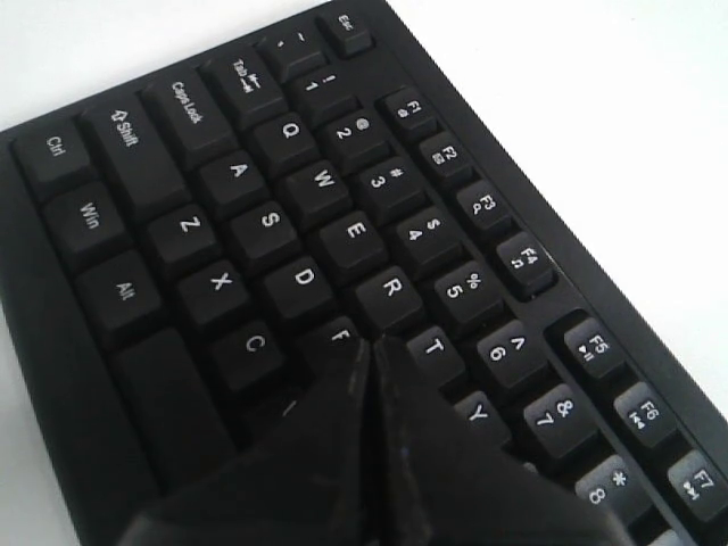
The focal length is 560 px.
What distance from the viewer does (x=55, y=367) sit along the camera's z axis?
0.453 ft

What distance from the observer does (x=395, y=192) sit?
158 millimetres

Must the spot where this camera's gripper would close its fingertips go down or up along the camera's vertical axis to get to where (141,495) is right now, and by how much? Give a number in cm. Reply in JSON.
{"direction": "down", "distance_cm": 2.1}

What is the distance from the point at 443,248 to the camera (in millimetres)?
152

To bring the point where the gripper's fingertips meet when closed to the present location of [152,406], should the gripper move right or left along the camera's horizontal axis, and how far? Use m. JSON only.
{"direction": "left", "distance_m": 0.051}

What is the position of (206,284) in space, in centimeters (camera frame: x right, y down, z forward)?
(-4.0, 0.9, 14.4)

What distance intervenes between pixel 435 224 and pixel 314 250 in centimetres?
3.4

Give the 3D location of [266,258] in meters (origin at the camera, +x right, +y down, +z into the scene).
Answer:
(-0.026, 0.002, 0.148)

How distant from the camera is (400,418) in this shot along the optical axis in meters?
0.081

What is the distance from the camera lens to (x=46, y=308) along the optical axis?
0.143 m

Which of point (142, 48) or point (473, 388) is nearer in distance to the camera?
point (473, 388)

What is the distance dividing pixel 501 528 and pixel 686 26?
0.239 metres

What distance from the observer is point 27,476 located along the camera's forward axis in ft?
0.461

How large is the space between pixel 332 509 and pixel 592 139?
0.180 metres

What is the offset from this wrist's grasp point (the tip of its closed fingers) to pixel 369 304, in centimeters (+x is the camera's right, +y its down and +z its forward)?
(0.0, -2.0, 2.4)

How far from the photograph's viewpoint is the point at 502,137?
19.9cm

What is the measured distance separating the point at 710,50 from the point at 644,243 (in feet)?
0.312

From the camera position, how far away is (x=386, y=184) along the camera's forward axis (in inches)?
6.25

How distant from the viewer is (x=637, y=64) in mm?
217

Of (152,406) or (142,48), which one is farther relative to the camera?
(142,48)

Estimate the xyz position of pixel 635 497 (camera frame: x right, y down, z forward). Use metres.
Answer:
(0.062, 0.057, 0.130)

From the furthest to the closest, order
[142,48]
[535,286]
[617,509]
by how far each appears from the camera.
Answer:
[142,48]
[535,286]
[617,509]

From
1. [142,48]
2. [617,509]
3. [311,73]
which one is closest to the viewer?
[617,509]

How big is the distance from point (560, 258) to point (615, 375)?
0.034m

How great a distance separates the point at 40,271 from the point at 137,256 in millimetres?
25

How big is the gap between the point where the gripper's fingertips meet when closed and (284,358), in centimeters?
2.8
